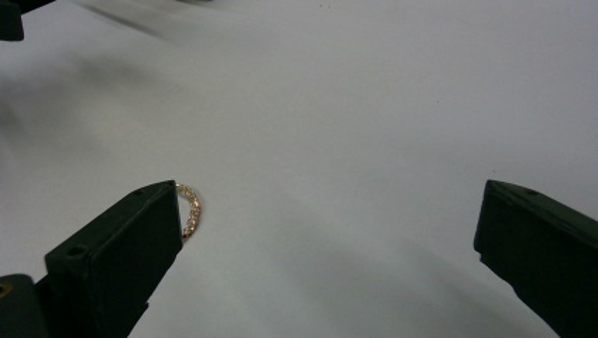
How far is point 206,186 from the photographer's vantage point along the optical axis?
16.8 centimetres

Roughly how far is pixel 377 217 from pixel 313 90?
104 mm

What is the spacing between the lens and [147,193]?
0.08 meters

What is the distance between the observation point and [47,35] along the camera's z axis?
39.1cm

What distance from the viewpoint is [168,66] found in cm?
26.9

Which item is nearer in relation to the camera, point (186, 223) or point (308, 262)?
point (308, 262)

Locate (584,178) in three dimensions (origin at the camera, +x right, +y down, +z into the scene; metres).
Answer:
(0.121, 0.004, 0.128)

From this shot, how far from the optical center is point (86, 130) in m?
0.23

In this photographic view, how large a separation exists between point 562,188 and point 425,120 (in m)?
0.07

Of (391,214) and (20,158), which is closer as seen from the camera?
(391,214)

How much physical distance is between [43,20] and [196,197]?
48.2 centimetres

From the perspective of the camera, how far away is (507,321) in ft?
0.33

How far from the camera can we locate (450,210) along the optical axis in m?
0.13

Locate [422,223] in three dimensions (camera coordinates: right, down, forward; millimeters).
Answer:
(52, 23, 130)

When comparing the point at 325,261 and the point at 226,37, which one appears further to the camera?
the point at 226,37

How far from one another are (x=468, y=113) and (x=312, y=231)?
0.11 m

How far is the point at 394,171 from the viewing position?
15.0cm
